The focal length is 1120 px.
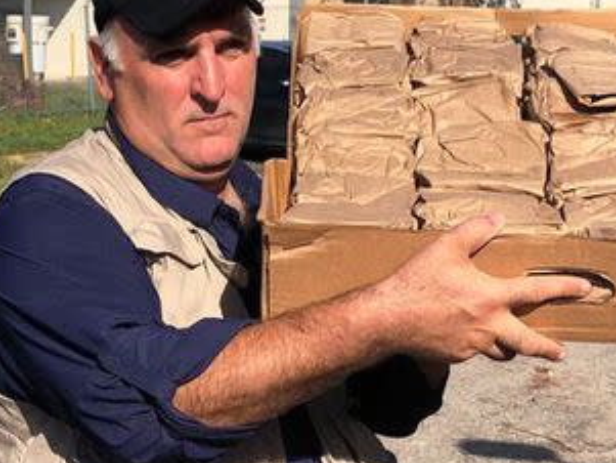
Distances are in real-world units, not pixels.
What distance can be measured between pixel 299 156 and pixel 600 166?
21.7 inches

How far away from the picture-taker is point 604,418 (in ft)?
19.3

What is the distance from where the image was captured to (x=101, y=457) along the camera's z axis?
1.52m

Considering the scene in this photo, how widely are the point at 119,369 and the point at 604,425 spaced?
4.74 metres

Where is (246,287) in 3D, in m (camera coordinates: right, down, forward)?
(-0.10, 0.09, 1.84)

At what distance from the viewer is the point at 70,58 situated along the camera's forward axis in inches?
922

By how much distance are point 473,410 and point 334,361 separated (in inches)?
182

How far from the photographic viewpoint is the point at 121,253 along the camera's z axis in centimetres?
157

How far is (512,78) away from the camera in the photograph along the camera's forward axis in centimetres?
232

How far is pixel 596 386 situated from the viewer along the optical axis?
6.37 m

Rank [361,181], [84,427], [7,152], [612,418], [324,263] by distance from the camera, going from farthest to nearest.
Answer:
[7,152]
[612,418]
[361,181]
[324,263]
[84,427]

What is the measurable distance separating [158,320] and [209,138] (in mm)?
371

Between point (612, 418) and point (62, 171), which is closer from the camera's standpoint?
point (62, 171)

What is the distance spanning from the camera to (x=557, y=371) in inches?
259

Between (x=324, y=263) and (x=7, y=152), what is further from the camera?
(x=7, y=152)

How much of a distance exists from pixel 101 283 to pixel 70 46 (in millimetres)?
22879

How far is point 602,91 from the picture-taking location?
7.33 ft

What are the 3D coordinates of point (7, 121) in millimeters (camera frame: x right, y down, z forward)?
(-4218, -1529, 15389)

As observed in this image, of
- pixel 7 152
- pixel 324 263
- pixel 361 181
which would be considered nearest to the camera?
pixel 324 263

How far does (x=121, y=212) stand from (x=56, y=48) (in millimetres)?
23090

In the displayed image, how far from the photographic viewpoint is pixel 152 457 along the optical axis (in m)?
1.44

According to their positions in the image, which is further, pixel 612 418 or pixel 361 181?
pixel 612 418

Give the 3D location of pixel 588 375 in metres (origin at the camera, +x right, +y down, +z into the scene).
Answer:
(1.57, 0.80, 6.53)
